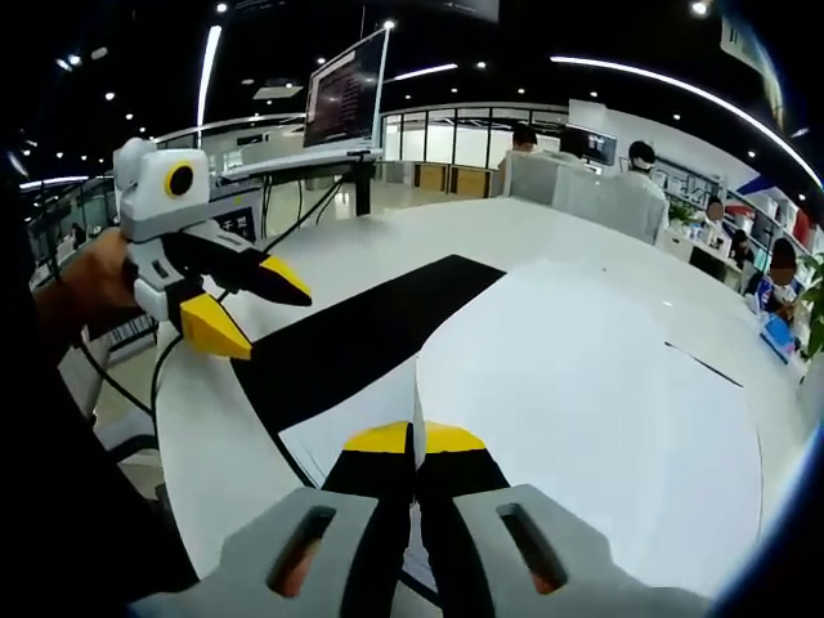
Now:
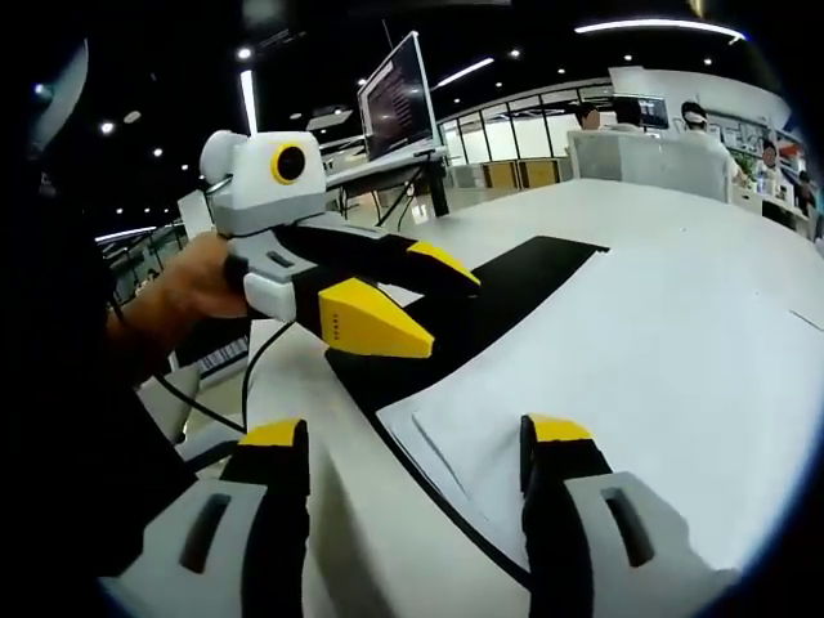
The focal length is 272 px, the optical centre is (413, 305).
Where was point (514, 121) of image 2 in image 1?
[458, 128]
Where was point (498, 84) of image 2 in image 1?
[454, 90]
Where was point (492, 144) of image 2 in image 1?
[430, 146]
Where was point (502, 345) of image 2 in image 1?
[401, 370]
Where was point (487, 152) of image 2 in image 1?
[423, 152]
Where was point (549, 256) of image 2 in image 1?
[455, 276]
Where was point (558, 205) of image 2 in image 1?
[480, 222]
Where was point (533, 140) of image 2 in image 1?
[472, 149]
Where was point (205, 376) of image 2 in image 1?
[114, 350]
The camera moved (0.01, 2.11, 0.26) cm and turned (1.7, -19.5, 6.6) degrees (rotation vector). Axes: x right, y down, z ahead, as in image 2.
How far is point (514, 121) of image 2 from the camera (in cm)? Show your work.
In image 1: (458, 128)
Lens distortion: too large to triangulate
Estimated depth ~ 449.5 cm
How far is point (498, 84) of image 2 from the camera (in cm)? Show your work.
In image 1: (454, 90)
Lens distortion: too large to triangulate
Estimated depth ~ 394.4 cm
